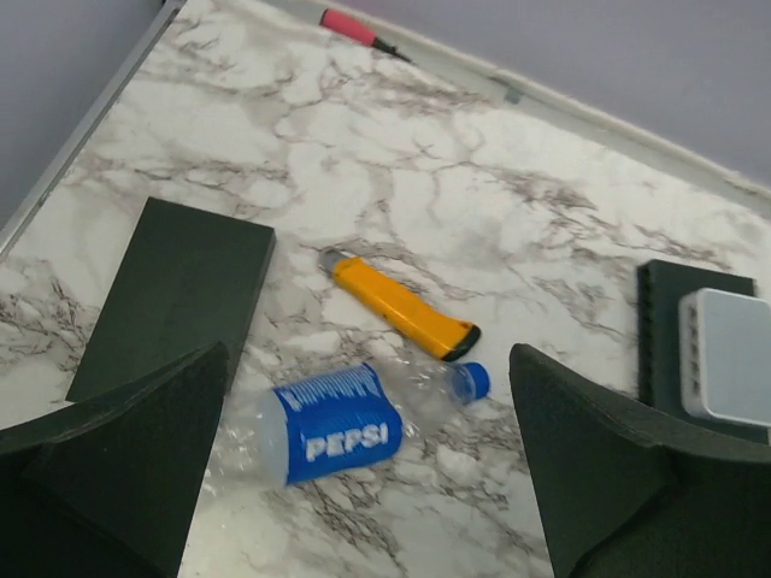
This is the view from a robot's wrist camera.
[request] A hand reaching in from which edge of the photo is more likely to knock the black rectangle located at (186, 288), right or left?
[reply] left
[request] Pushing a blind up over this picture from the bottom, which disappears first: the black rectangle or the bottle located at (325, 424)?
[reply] the bottle
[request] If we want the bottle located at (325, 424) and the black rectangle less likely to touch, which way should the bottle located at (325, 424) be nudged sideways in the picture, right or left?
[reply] right
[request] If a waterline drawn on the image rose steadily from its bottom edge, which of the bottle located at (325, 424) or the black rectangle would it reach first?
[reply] the bottle
